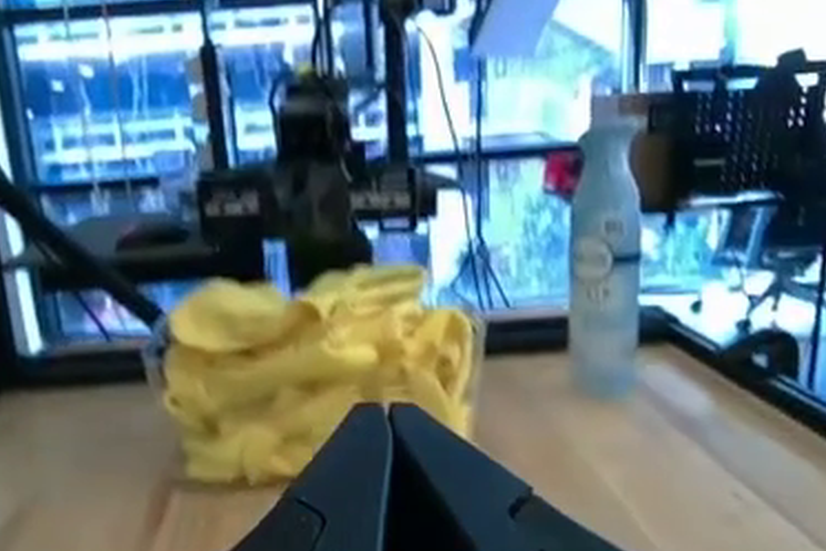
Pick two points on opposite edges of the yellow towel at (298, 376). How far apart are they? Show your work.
True size: about 23.4 cm
Opposite edges: (165, 389), (474, 360)
Apparent size = sqrt((474 - 165)^2 + (389 - 360)^2) = 310 px
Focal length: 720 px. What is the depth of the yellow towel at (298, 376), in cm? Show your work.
Depth = focal length * true size / apparent size = 720 * 23.4 / 310 = 54.3 cm
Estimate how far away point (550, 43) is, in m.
3.65
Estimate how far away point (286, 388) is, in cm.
51.9
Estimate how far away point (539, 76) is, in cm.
367.4
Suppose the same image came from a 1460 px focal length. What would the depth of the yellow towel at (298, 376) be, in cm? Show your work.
Depth = focal length * true size / apparent size = 1460 * 23.4 / 310 = 110.2 cm
